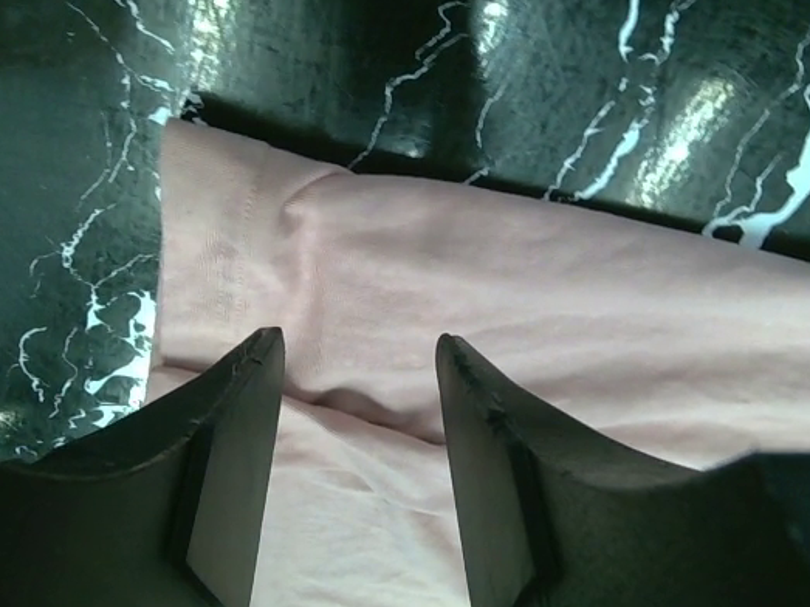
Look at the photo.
what's the forward distance to the pink cloth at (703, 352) from the fingertips along the approach axis
[mm] -> 22 millimeters
To get my fingers lined up with the pink cloth, which way and how far do I move sideways? [mm] -> 108 millimeters to the right
